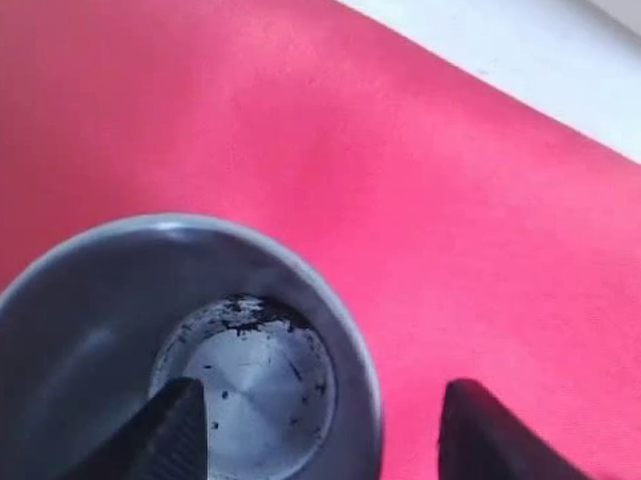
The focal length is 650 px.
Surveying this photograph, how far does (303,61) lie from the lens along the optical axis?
198mm

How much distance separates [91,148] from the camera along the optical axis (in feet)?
0.659

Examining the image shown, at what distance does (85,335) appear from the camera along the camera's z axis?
0.486 ft

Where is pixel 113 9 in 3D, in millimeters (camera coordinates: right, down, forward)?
(-64, -71, 205)

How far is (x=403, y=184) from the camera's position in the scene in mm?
191

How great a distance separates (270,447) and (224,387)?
0.022 meters

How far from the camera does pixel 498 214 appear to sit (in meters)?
0.188

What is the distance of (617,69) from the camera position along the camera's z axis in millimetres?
193

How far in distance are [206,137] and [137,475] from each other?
130mm

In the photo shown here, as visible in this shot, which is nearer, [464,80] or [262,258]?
[262,258]

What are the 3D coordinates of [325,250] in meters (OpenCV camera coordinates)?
(0.001, 0.003, 0.191)

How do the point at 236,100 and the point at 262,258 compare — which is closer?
the point at 262,258

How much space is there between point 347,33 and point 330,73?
0.043 ft

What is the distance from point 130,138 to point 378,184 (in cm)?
7.6

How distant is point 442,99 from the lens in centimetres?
19.3

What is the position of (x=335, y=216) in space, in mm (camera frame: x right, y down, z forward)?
(4, -7, 192)

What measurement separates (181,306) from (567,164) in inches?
4.57

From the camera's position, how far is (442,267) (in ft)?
0.616

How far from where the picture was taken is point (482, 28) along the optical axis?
0.198 metres

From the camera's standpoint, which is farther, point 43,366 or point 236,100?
point 236,100

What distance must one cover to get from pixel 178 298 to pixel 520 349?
0.095 meters
